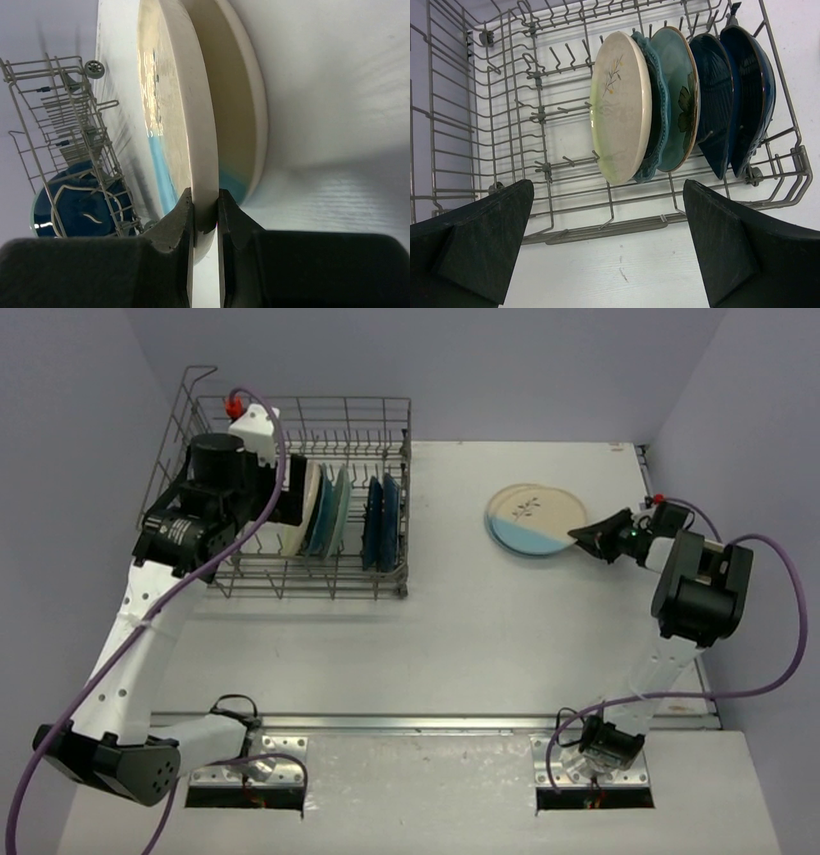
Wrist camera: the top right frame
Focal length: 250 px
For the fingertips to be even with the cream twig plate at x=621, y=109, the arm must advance 174mm.
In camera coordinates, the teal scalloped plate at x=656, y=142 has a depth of 290mm.
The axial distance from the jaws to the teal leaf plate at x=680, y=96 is 185mm.
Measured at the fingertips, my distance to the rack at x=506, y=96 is 434mm.
